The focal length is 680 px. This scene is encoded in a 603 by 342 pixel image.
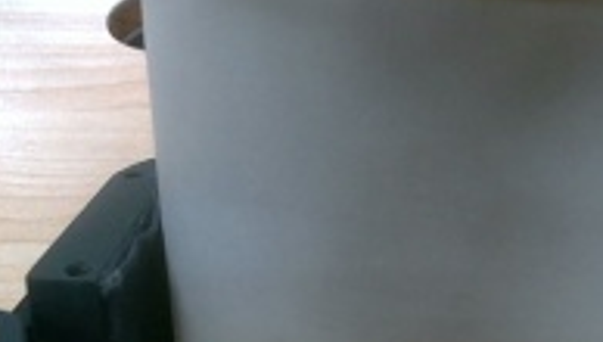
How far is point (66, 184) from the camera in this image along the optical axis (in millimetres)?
186

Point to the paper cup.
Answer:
(449, 228)

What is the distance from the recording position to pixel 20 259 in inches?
6.56

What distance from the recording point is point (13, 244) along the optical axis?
17.0 cm

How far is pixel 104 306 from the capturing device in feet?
0.22
